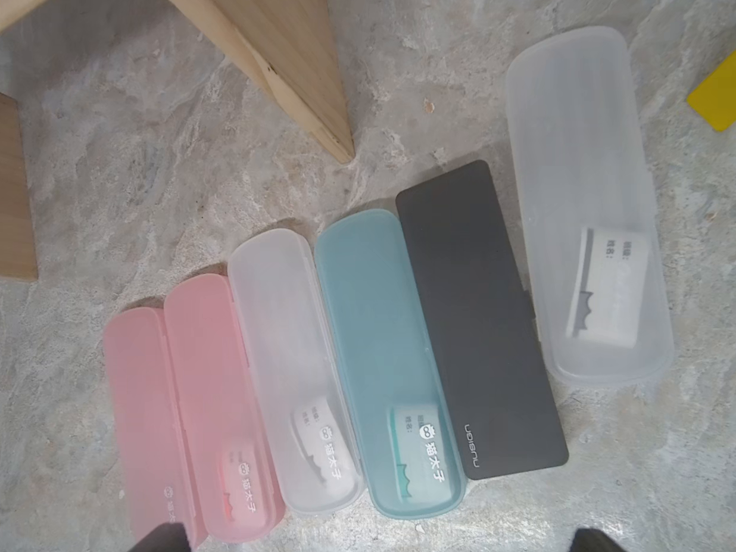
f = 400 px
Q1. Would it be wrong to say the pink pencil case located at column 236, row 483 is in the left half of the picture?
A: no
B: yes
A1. A

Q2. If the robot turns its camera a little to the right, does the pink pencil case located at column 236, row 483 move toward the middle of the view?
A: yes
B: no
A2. B

